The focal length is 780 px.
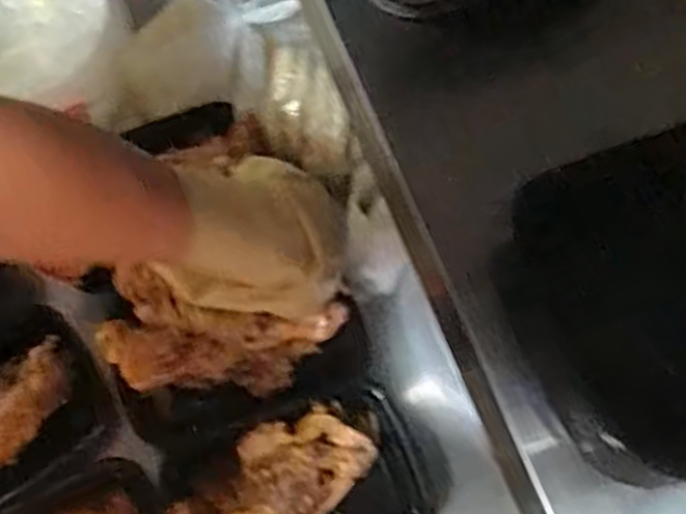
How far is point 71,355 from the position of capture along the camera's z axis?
0.683 m

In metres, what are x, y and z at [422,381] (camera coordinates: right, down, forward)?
(0.072, 0.120, 0.805)

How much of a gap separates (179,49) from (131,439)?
377 mm

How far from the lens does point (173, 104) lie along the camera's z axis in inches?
28.90

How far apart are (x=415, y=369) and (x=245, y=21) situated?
377 mm

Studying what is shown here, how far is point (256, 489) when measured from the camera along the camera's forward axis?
61.9 centimetres

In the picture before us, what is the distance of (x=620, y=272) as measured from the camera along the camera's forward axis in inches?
23.20

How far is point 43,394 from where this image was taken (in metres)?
0.652

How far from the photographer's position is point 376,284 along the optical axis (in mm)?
748

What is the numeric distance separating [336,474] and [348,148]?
0.281m

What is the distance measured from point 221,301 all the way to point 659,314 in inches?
11.54

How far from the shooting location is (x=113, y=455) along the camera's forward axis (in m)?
0.665

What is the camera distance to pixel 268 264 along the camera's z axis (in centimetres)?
49.4

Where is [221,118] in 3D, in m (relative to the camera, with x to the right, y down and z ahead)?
(-0.117, -0.133, 0.728)

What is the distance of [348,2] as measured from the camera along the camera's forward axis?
1.979 feet

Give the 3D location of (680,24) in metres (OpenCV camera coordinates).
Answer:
(0.212, -0.153, 0.542)
